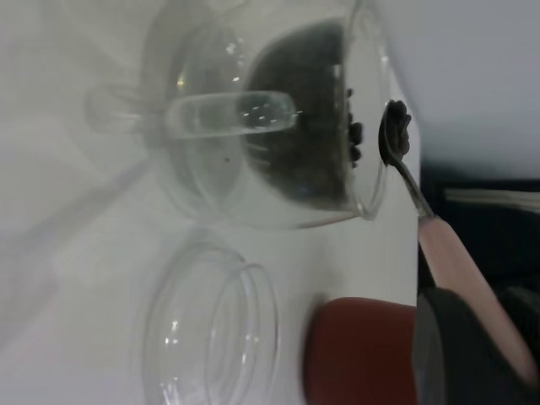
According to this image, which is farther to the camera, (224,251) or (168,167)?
(224,251)

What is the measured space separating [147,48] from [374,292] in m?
0.44

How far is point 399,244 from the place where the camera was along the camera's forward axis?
74.3 centimetres

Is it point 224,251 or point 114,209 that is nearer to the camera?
point 114,209

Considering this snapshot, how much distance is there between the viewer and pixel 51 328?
6.61 inches

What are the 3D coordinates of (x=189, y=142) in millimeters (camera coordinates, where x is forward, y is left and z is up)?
(224, 37, 29)

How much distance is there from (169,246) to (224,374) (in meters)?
0.09

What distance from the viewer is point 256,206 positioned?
304mm

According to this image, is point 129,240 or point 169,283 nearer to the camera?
point 129,240

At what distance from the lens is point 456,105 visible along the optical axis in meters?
0.84

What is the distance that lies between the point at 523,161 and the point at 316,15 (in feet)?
2.78

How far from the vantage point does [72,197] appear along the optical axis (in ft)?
0.57

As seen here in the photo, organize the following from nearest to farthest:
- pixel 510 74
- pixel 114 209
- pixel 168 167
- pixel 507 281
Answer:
pixel 114 209
pixel 168 167
pixel 510 74
pixel 507 281

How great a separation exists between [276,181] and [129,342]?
0.09 m

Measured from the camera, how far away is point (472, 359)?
9.3 centimetres

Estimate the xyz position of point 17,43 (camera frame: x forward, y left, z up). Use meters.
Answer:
(0.155, 0.077, 0.049)

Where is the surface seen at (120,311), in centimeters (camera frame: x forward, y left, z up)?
(19.7, 5.9, -3.9)

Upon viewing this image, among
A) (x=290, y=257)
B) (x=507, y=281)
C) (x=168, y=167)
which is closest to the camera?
(x=168, y=167)

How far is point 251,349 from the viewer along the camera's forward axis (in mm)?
300

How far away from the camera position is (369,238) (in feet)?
1.85

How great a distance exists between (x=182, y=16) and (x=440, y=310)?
18.6 centimetres

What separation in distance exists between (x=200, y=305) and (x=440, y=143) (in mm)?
865

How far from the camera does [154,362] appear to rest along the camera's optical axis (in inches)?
8.50
